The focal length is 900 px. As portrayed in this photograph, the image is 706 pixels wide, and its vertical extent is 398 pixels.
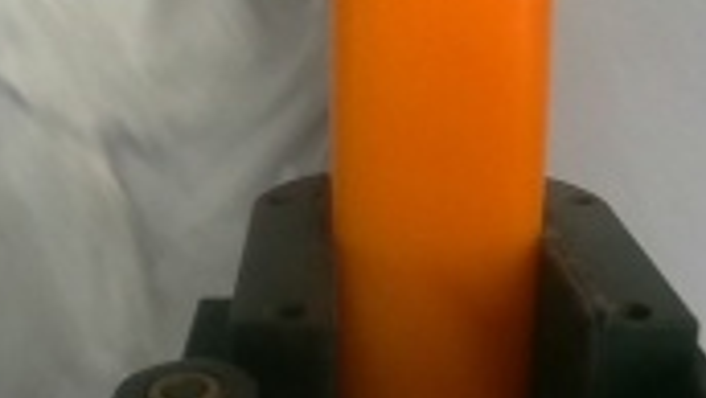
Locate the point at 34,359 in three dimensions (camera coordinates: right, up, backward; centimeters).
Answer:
(-5.6, -2.8, -15.6)

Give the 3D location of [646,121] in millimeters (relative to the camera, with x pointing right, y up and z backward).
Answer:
(53, 14, -161)

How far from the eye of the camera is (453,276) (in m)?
0.09

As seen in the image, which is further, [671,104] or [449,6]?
[671,104]

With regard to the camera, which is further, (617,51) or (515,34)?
(617,51)

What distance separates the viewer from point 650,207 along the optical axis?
161mm

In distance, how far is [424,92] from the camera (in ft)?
0.28

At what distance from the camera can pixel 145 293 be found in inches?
6.20

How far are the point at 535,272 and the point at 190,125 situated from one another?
84 mm

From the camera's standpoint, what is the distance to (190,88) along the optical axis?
0.518 ft

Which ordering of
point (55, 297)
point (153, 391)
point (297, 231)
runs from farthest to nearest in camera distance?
1. point (55, 297)
2. point (297, 231)
3. point (153, 391)

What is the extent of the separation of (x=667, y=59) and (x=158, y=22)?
9.1 cm

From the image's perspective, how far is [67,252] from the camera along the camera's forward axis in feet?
0.51

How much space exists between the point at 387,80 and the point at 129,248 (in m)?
0.09

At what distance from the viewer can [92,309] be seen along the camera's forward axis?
157 mm

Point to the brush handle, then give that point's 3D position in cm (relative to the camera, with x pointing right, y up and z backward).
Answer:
[441, 121], at (0.9, 0.8, -8.7)

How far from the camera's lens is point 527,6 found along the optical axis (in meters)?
0.09

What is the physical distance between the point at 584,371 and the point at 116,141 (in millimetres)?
105
